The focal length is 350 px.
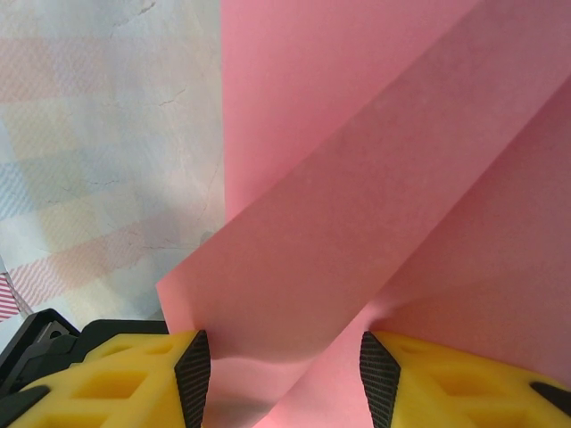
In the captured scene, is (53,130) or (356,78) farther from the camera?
(53,130)

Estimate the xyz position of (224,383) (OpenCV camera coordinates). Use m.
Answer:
(-0.017, 0.052, 0.107)

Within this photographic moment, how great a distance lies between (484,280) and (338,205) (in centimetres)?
3.2

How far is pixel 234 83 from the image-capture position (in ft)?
0.306

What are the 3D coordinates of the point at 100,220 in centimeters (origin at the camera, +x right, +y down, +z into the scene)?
(-10.1, 0.3, 19.4)

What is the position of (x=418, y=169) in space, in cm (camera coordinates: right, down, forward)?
(2.5, -0.8, 6.3)

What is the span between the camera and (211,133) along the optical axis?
10.6 cm

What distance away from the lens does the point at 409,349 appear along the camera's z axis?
0.252ft

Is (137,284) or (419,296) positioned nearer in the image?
(419,296)

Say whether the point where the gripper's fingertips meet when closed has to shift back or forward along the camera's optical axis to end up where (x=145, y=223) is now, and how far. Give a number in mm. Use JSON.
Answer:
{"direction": "forward", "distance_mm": 65}

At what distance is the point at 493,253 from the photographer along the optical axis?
6.5 centimetres

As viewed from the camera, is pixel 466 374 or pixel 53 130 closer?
pixel 466 374

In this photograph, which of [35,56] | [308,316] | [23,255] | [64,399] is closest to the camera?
[64,399]

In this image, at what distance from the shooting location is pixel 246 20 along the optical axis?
8.3 cm

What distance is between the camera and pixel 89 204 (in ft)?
0.643

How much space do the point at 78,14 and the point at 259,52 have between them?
0.313ft

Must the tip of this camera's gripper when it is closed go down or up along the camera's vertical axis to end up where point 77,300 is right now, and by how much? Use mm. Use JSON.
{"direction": "down", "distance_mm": 38}

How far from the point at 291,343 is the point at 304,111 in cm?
5.7

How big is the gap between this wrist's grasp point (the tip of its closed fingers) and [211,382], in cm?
3.3

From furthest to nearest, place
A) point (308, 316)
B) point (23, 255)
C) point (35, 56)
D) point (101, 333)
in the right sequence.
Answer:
1. point (23, 255)
2. point (35, 56)
3. point (101, 333)
4. point (308, 316)

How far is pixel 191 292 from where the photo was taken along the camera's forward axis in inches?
3.55

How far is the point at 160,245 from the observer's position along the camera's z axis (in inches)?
6.14

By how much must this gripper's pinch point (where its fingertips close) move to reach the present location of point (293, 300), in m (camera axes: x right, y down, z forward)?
(0.001, -0.015, -0.012)

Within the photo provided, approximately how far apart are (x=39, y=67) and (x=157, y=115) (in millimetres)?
103

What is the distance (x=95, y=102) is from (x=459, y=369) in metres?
0.162

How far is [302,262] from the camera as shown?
0.250ft
